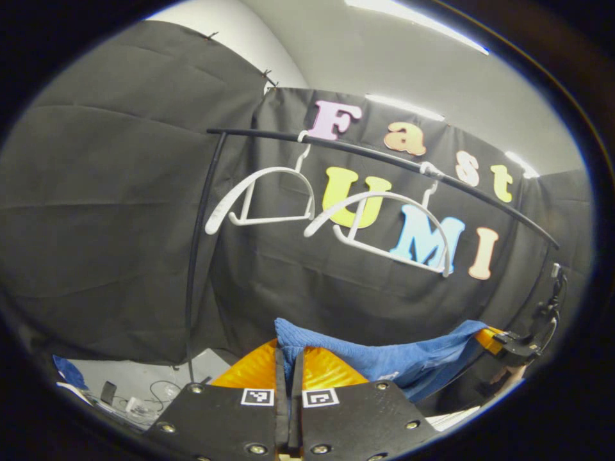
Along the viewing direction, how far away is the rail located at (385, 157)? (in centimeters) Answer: Around 32.8 cm.
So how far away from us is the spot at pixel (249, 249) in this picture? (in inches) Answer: Around 39.3 in.
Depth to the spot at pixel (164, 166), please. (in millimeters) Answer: Around 652 mm.
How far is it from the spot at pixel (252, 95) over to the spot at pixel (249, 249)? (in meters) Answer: Around 1.080 m.
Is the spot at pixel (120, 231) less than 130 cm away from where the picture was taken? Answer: Yes.
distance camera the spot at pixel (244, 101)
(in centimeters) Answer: Around 94.1 cm.
